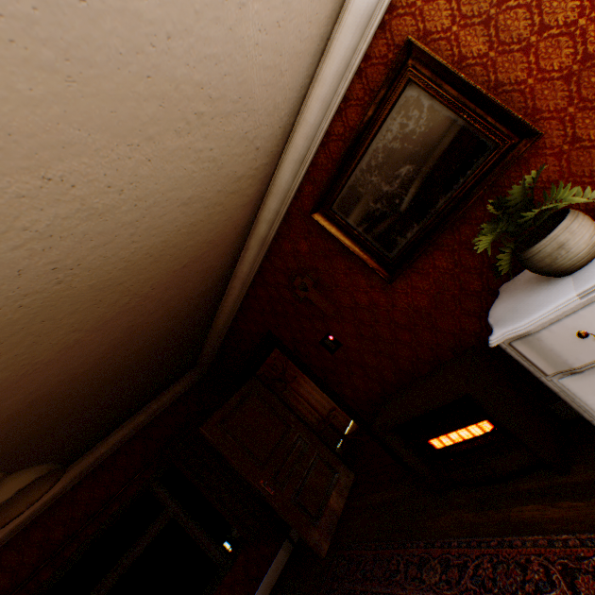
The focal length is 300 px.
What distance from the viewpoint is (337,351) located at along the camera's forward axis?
11.6 ft

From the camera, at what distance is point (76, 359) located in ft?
7.90

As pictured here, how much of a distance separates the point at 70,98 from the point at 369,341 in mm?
2875

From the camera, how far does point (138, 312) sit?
2.63m

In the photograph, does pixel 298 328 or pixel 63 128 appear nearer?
pixel 63 128

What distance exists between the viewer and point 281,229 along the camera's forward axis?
10.3ft

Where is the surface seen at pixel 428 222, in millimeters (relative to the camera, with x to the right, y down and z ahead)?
(990, -567, 2286)

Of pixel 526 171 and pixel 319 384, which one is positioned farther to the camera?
pixel 319 384

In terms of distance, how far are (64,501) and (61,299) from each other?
147 inches

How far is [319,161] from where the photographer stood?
258 cm

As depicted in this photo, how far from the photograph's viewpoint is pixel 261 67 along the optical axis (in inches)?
69.1

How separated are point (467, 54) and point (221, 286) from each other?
3.06 metres

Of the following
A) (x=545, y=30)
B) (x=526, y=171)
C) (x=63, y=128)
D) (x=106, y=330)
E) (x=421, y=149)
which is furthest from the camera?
(x=106, y=330)

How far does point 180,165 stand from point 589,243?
2.17 metres

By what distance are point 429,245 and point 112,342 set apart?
109 inches

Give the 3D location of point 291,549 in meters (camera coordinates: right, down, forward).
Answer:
(-0.09, 3.87, 4.62)

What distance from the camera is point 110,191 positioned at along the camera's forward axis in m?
1.55

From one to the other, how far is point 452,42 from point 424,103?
1.04 ft

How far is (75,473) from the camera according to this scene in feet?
13.4

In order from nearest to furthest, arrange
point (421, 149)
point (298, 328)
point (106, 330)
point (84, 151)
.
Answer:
point (84, 151), point (421, 149), point (106, 330), point (298, 328)

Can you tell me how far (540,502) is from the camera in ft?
6.89

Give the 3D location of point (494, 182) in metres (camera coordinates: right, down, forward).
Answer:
(1.26, -0.73, 1.94)

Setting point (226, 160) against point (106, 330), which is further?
point (106, 330)
